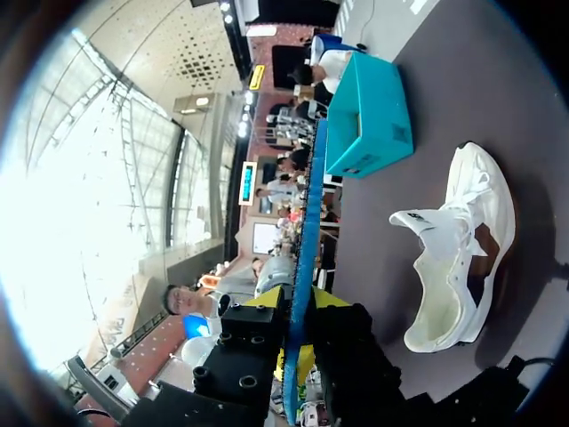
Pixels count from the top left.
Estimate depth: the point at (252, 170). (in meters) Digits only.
6.481
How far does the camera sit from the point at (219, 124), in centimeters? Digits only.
557.6
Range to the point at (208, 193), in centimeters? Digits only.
621.1
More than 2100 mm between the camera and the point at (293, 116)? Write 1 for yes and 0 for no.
1
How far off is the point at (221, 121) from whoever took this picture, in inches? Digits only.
219.3
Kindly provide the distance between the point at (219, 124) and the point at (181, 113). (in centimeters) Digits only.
155.8
